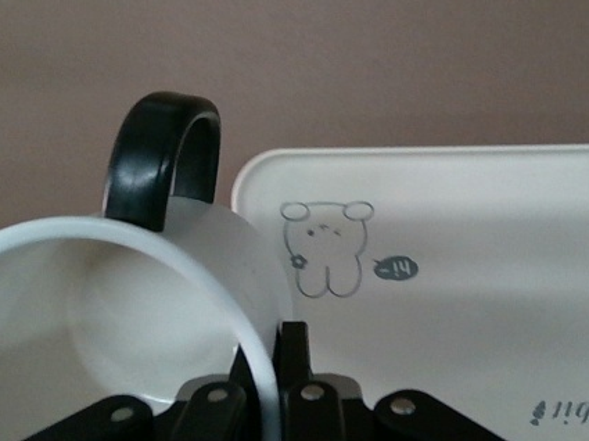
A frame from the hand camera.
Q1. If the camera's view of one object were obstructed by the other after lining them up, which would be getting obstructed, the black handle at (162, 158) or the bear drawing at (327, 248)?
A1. The bear drawing

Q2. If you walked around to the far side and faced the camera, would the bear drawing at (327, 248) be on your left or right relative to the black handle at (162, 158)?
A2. Left

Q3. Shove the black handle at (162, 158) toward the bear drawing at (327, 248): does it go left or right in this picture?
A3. Right

